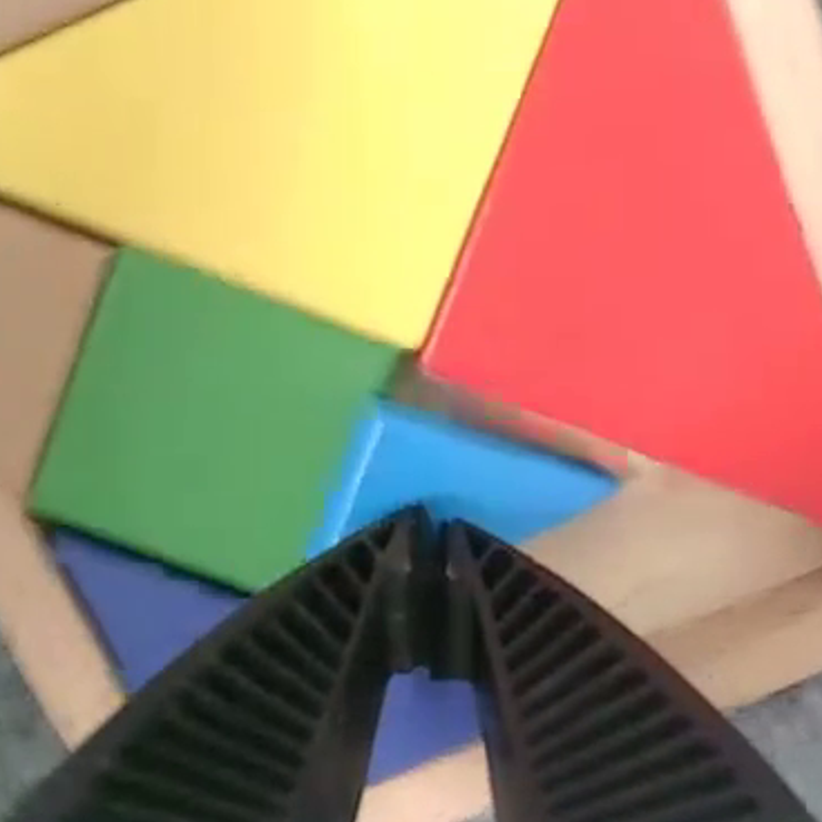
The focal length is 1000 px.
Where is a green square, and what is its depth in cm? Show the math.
Position in the image: (213, 400)
Edge pixels: (72, 377), (333, 475)
Apparent size = sqrt((333 - 72)^2 + (475 - 377)^2) = 279 px
Physical size: about 3.3 cm
Distance from the camera = focal length * physical size / apparent size = 1000 * 3.3 / 279 = 11.8 cm
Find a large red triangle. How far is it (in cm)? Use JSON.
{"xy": [635, 300], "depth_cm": 12.2}
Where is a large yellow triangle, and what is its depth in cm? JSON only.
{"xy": [284, 121], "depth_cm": 11.6}
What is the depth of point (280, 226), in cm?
11.8
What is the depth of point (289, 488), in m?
0.12
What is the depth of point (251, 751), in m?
0.09
